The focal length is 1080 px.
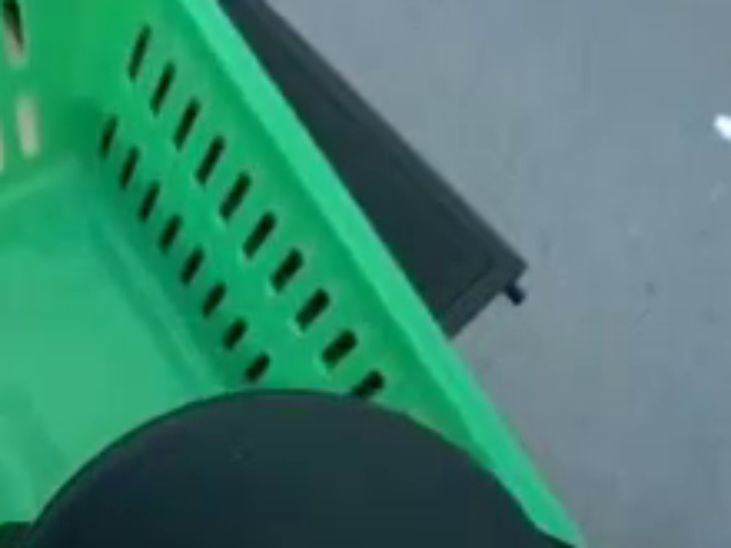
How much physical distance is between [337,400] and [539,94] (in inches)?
48.38

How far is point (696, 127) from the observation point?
4.344ft

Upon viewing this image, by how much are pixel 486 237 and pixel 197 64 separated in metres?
0.495

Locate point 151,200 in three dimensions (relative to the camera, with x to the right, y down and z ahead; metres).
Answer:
(-0.038, -0.013, 0.187)

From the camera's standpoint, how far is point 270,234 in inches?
6.30

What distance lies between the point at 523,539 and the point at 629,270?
1.174 metres

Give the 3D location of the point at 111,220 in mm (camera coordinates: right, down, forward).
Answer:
(-46, -10, 193)

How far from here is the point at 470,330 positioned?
1.151m

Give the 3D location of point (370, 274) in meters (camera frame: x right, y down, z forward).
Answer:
(0.000, 0.000, 0.145)

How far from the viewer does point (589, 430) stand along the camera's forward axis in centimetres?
114.6

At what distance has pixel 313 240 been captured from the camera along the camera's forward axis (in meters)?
0.152

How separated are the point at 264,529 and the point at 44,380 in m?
0.111

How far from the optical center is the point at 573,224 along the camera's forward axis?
4.040ft

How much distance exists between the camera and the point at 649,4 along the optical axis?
1372 millimetres

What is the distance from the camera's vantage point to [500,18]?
4.285 ft

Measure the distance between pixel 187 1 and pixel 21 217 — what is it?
59 mm

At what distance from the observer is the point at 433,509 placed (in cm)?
8.4
